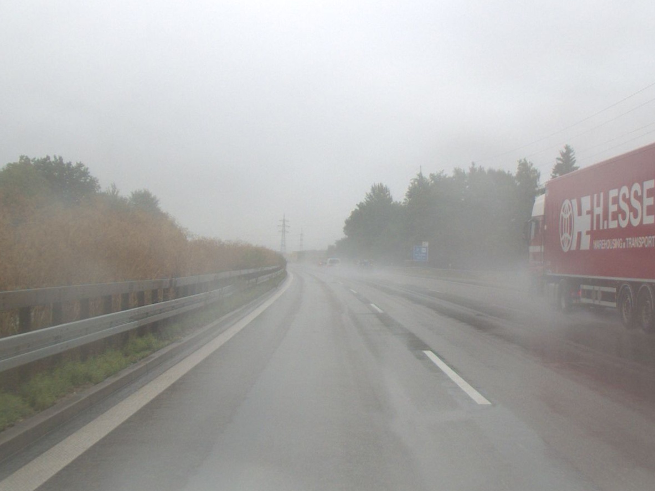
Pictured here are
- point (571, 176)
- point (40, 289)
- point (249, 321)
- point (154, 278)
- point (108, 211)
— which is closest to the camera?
point (40, 289)

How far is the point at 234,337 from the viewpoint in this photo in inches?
731

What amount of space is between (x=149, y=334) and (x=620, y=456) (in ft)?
32.3

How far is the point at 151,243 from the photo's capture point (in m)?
19.3

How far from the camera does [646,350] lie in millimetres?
15006

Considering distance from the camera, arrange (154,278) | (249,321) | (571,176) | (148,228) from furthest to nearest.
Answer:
(571,176), (249,321), (154,278), (148,228)

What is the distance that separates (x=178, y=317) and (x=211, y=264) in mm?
7285

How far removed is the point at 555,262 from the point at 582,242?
9.77ft

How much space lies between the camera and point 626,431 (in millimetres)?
8166

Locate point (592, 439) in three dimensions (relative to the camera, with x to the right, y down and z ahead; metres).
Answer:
(2.25, 1.58, 7.52)

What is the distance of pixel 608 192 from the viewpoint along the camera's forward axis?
22616mm

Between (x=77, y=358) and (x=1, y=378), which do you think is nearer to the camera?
(x=1, y=378)

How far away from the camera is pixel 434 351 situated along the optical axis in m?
15.3

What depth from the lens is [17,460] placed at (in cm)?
693

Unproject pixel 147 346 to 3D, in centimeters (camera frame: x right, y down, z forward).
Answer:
(-295, 159, 1471)

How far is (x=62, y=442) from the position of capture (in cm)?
768

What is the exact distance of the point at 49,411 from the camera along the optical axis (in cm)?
878

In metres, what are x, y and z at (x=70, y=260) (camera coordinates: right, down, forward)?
(-3.84, 0.22, 13.52)

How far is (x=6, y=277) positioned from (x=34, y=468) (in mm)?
4737

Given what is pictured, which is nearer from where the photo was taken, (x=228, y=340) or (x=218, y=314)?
(x=228, y=340)

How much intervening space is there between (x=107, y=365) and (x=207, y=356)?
10.6 feet

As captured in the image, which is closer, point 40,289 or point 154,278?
point 40,289

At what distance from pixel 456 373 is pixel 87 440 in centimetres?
613
